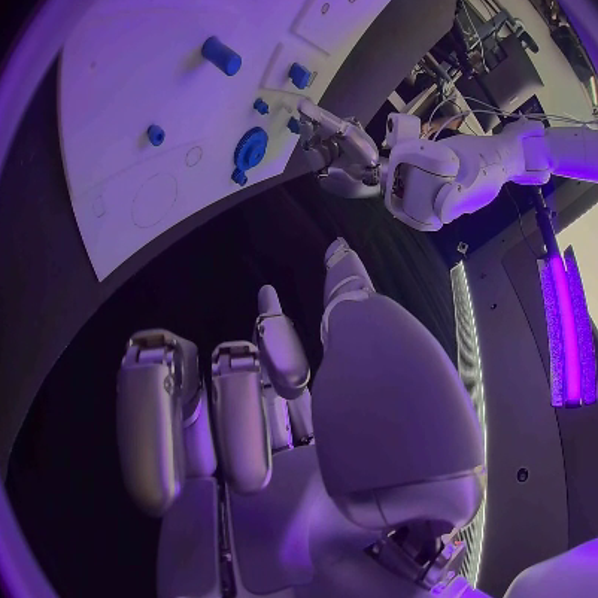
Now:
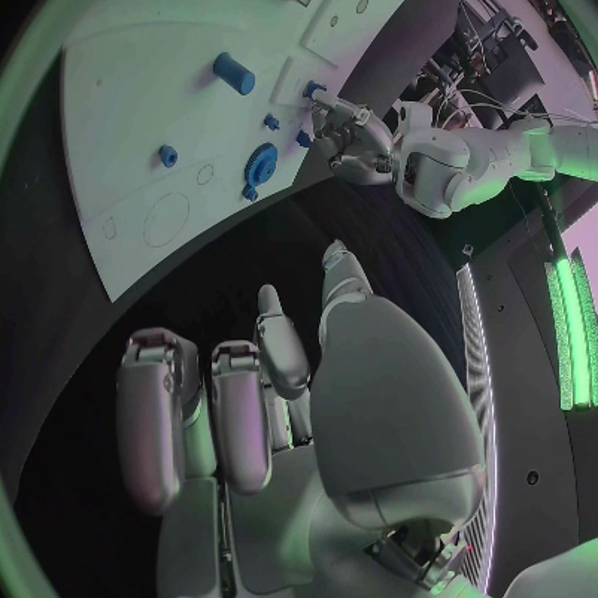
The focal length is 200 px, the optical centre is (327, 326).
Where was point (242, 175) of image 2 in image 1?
[231, 158]
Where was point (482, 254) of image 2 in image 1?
[476, 252]
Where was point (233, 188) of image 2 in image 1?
[222, 171]
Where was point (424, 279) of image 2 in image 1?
[417, 274]
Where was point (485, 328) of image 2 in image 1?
[478, 325]
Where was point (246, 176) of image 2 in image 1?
[236, 160]
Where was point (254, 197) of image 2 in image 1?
[243, 182]
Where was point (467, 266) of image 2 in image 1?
[461, 263]
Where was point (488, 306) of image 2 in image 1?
[481, 303]
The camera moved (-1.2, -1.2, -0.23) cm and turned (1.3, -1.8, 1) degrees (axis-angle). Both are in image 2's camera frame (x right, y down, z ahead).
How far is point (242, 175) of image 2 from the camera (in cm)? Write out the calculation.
Same point in image 1: (231, 158)
Lens distortion: too large to triangulate
Estimated depth ≈ 24.7 cm
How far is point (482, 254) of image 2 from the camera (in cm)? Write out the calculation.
Same point in image 1: (476, 252)
Lens distortion: too large to triangulate
Estimated depth ≈ 209.8 cm
